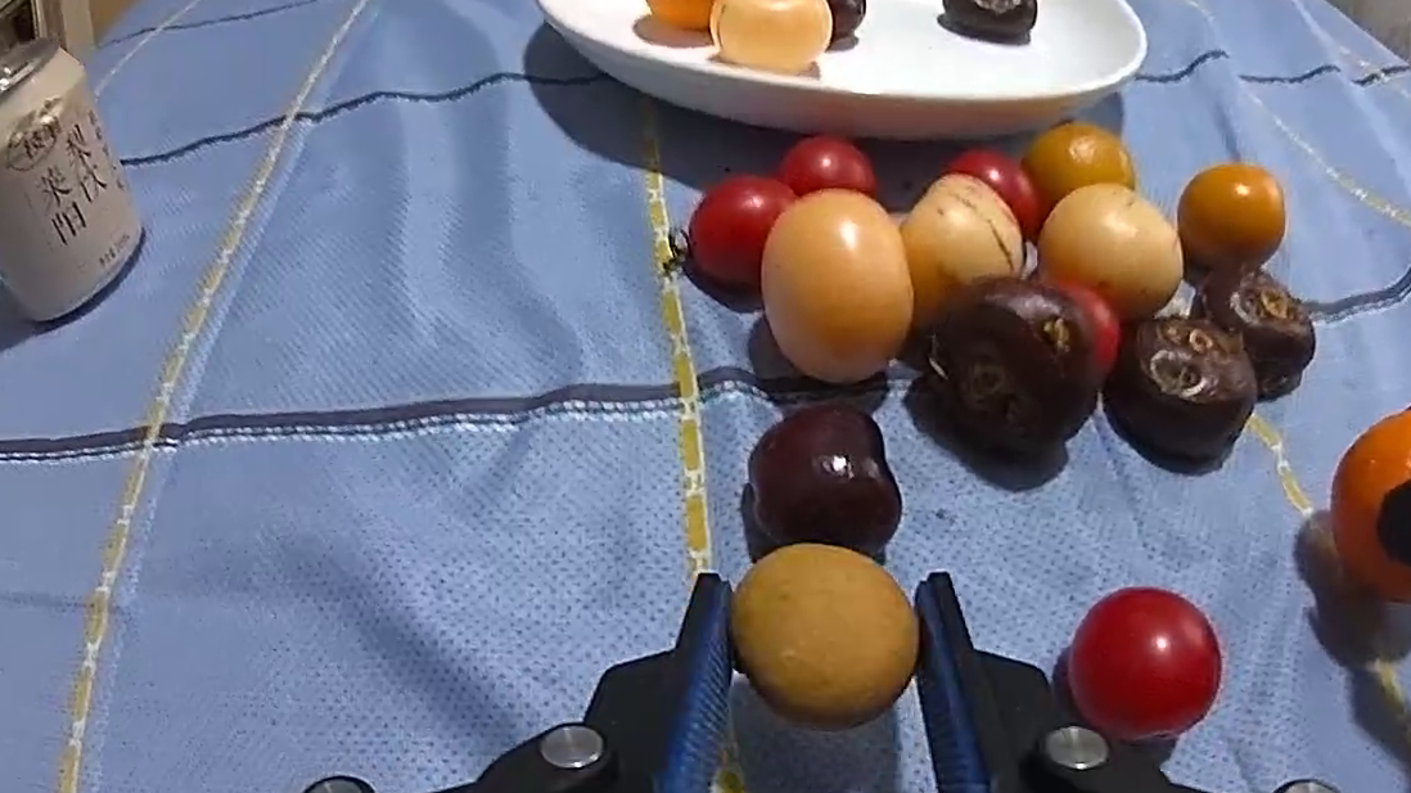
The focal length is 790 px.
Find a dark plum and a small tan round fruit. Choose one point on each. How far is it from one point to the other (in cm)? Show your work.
Dark plum: pixel (826, 478), depth ~ 15.1 cm
Small tan round fruit: pixel (823, 635), depth ~ 10.6 cm
Offset in the image plane ~ 1.8 cm
Depth offset = 15.1 - 10.6 = 4.5 cm
Distance = sqrt(offset in the image plane**2 + depth offset**2) = sqrt(1.8**2 + 4.5**2) = 4.8 cm
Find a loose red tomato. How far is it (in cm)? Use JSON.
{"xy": [1144, 661], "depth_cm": 12.7}
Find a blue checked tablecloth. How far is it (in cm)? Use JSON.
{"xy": [345, 485], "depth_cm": 16.2}
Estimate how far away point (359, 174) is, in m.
0.24
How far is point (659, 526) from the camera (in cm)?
16.5
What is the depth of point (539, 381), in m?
0.19
